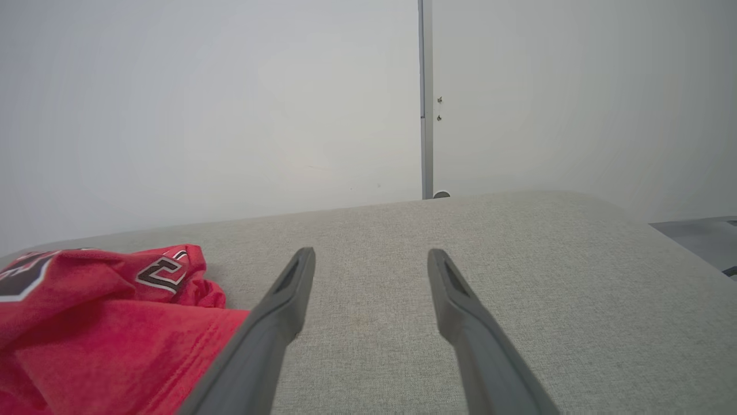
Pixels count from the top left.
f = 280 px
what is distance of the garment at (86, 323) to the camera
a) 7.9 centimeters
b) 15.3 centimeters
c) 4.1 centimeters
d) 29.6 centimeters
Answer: b
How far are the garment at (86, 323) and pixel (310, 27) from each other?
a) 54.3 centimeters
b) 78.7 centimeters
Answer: a
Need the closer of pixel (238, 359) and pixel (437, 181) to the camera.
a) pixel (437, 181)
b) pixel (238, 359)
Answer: b
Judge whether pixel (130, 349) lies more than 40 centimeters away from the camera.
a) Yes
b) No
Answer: b
